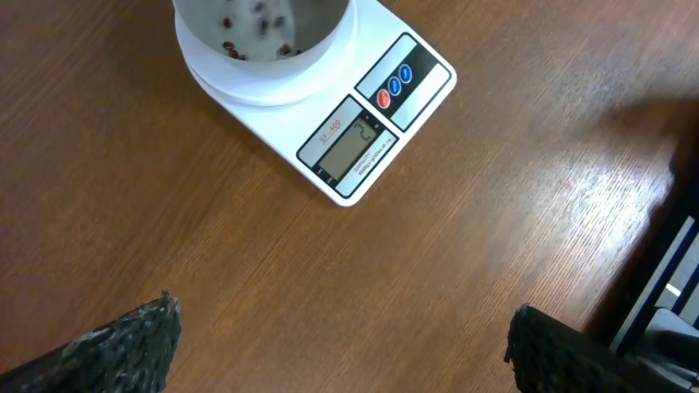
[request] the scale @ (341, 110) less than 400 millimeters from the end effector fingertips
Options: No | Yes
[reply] Yes
